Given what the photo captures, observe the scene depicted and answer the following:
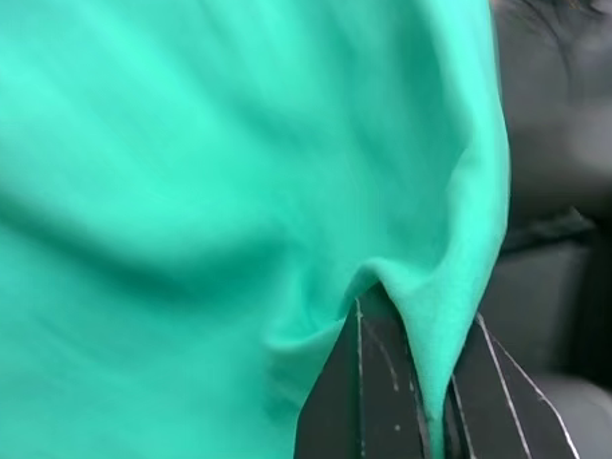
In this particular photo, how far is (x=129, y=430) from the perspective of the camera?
11.9cm

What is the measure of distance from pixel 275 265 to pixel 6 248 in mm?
67

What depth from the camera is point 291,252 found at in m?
0.121

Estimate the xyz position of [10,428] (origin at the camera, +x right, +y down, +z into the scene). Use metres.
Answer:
(-0.066, 0.045, 0.120)

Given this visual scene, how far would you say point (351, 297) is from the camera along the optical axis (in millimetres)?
92

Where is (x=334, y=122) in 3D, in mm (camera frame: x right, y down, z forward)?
(7, -27, 136)

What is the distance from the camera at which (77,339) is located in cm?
12.6

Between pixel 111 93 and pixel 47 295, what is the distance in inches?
2.30

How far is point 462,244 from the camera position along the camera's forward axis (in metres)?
0.074

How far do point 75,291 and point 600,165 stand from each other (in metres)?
0.386

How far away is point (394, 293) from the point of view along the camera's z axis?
0.074 metres

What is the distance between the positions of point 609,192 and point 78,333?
0.393m

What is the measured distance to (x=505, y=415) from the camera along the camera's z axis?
60 mm

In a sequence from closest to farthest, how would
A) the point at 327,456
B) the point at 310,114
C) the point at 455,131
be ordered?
the point at 327,456, the point at 455,131, the point at 310,114

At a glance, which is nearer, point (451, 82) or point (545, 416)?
point (545, 416)

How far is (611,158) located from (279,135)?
341mm

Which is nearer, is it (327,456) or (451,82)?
(327,456)

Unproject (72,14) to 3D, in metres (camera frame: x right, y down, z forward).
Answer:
(-0.068, -0.063, 0.160)

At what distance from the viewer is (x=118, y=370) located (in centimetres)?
12.3

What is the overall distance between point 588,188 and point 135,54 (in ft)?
1.182

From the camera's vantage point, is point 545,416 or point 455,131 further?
point 455,131

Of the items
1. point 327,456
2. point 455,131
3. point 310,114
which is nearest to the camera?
point 327,456

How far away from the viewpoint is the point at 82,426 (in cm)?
12.0
